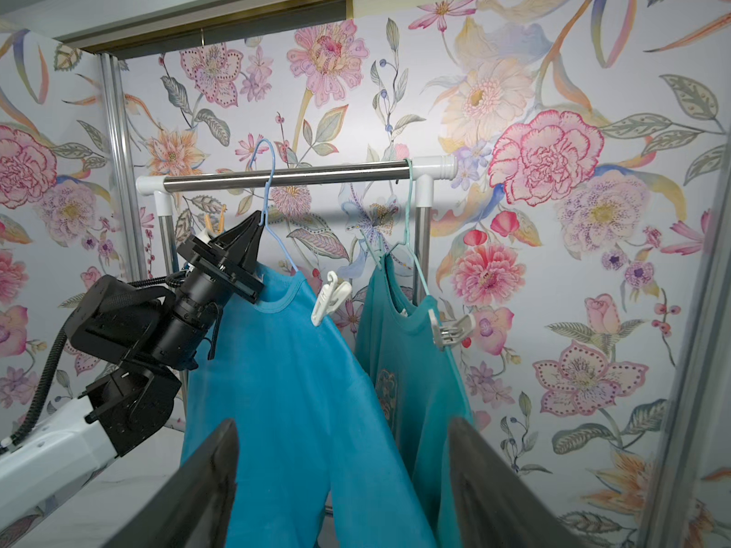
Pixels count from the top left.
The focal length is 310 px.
Operator: Report the distance the pale clip at column 450, row 330 lies ahead of the fingertips along the gripper's heading.
Options: 25.7 centimetres | 44.5 centimetres | 8.6 centimetres | 14.9 centimetres
Robot: 14.9 centimetres
Operator: Compute the lateral displacement of the pale clip at column 450, row 330 from the center of the fingertips.
Options: left by 9.1 centimetres | right by 9.1 centimetres
Robot: right by 9.1 centimetres
